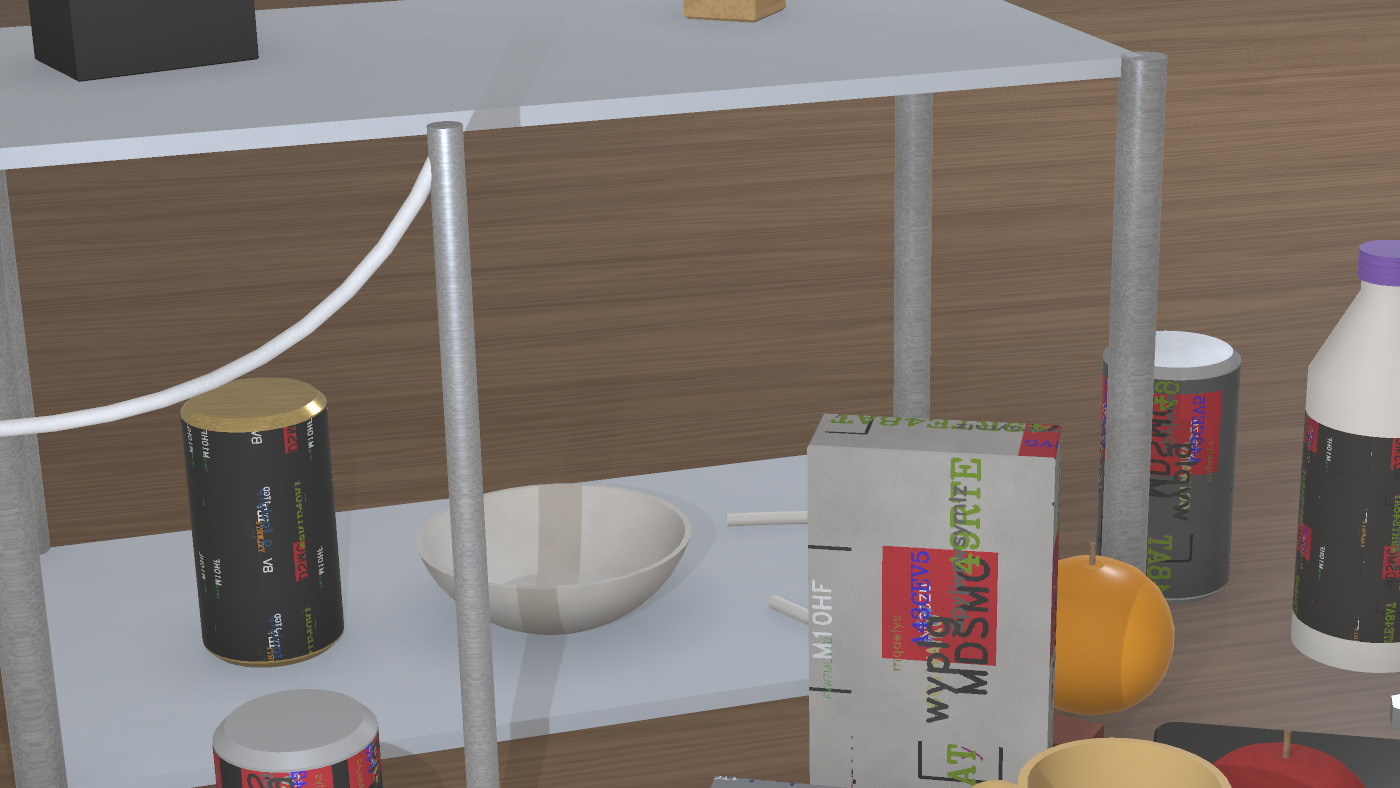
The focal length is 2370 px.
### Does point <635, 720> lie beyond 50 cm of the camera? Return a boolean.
True

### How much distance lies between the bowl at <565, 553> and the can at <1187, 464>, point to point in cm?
30.9 cm

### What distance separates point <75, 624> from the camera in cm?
114.6 cm

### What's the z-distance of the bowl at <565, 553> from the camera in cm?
118.9 cm

